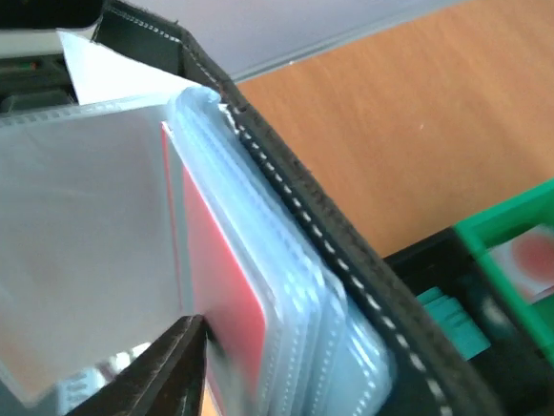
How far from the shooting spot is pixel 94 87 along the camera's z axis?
117mm

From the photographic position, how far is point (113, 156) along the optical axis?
9.9 cm

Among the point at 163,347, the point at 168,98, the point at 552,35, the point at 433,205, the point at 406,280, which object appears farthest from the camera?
the point at 552,35

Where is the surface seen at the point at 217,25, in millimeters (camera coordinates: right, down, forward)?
(-94, -291, 589)

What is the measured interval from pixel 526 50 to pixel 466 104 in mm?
138

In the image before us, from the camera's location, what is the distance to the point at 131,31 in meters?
0.12

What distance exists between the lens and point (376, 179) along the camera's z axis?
0.48 m

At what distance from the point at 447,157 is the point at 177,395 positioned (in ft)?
1.60

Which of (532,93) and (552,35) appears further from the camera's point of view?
(552,35)

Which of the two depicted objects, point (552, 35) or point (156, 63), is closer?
point (156, 63)

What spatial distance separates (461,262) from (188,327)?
33.5cm

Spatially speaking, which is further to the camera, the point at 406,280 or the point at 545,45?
the point at 545,45

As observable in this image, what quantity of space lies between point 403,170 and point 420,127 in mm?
74

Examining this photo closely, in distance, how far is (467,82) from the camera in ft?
1.74

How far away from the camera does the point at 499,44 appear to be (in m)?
0.55

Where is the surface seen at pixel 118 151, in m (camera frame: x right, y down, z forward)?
(-0.042, -0.015, 0.098)

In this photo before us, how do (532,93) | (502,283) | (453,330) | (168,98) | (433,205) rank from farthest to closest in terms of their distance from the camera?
(532,93) → (433,205) → (453,330) → (502,283) → (168,98)

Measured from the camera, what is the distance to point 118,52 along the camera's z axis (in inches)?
4.71

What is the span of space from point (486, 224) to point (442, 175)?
0.405 ft

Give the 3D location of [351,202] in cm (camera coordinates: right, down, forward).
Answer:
(9.4, -0.7, 47.4)

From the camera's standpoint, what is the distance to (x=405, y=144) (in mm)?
501

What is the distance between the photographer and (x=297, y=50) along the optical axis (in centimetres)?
65.7

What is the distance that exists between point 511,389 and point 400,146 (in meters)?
0.30
